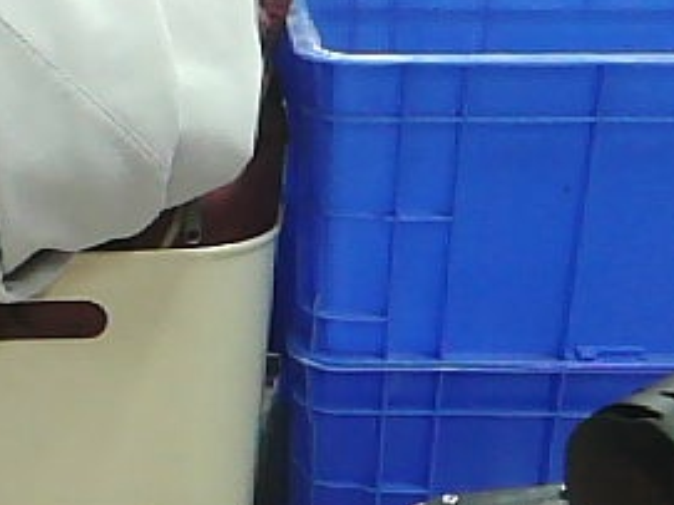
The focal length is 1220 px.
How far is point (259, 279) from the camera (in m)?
0.634
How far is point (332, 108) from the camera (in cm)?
59.2
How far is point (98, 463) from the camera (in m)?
0.657
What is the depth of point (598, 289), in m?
0.631
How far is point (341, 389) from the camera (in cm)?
66.0
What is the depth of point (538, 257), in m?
0.622
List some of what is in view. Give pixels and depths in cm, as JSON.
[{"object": "dark red garment", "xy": [247, 212], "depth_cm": 63.8}, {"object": "cream plastic basket", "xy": [83, 439], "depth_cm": 65.0}]
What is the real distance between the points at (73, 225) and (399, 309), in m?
0.193
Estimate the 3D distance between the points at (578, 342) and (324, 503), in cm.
16.5
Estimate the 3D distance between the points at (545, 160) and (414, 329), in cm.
10.7
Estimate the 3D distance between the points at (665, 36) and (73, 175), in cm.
54.8
